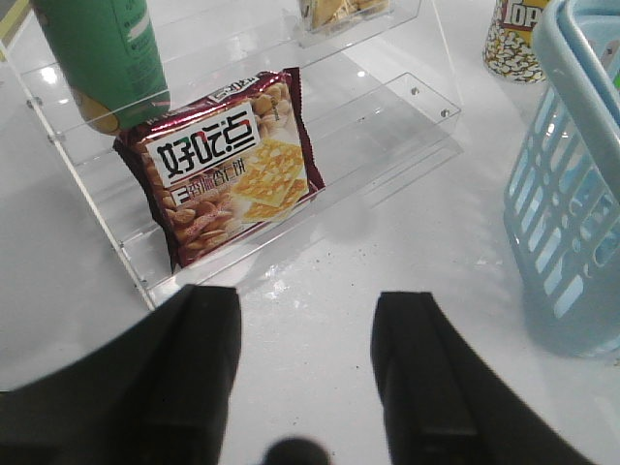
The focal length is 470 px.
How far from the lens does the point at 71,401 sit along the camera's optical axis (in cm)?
7.0

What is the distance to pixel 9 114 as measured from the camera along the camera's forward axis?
508 millimetres

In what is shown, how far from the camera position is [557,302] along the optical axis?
0.35 meters

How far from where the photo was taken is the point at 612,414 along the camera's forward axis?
1.100 feet

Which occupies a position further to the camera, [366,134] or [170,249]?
[366,134]

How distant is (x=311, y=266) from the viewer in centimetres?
40.0

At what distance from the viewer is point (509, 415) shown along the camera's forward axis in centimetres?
7.4

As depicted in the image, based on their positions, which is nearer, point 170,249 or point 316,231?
point 170,249

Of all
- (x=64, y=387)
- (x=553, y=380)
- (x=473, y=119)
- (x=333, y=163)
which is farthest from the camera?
(x=473, y=119)

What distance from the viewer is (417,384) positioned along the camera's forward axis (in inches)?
3.18

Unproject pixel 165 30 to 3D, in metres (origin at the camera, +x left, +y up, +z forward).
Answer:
(0.188, 0.233, 0.616)

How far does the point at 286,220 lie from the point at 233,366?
12.56 inches

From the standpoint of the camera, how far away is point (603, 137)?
0.24 m

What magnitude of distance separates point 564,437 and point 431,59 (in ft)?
1.42

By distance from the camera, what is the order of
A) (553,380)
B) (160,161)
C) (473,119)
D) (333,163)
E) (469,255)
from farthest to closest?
(473,119) > (333,163) > (469,255) > (553,380) > (160,161)

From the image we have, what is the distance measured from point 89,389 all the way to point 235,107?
0.932ft

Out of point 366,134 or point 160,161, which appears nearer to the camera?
point 160,161

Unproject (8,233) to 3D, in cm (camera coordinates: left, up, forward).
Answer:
(26.2, -2.0, 41.4)

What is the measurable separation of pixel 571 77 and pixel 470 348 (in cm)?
23.9

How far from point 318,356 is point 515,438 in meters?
0.29

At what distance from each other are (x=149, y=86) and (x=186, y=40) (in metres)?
0.30

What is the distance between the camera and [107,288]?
384 mm

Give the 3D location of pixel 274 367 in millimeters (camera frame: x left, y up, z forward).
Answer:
(26, -114, 347)
